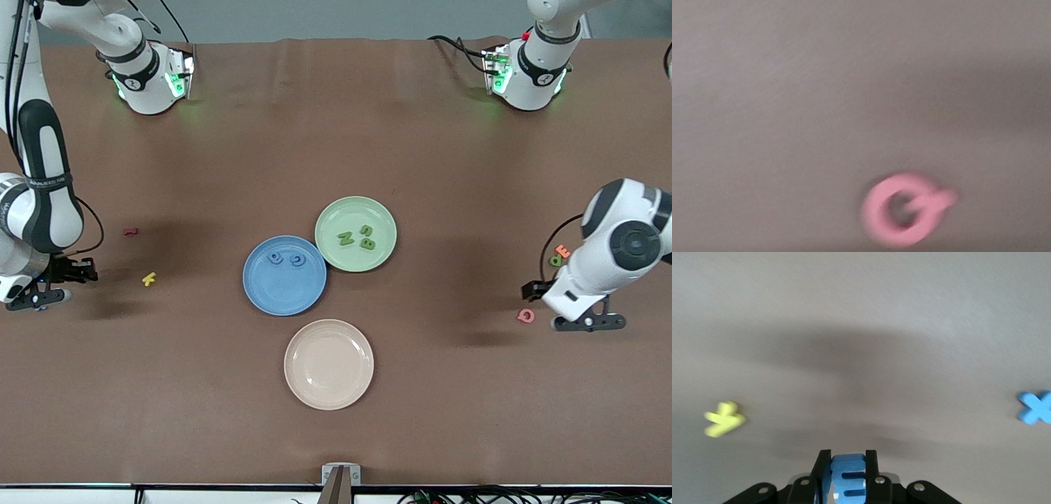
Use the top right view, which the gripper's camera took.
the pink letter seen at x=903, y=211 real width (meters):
0.035
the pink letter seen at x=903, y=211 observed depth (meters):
0.242
